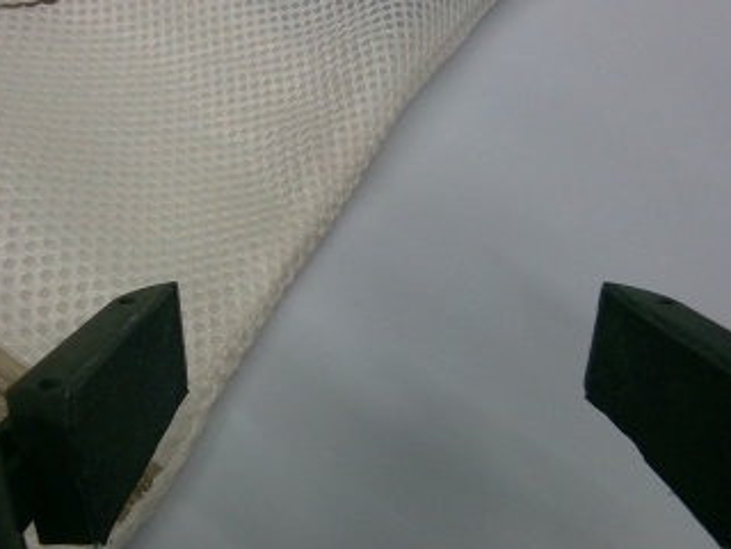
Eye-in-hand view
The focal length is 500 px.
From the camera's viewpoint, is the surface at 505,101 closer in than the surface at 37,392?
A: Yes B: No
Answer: B
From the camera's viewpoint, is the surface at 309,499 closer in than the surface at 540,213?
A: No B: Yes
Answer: B
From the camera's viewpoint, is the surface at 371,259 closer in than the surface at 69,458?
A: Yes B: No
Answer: B
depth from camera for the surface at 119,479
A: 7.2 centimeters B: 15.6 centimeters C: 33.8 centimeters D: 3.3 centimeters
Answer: A
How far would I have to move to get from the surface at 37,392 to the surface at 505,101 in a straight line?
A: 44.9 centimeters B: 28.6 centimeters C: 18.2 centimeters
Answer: C
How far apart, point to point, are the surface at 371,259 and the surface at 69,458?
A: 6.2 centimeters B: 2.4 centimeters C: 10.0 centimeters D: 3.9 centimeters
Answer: C
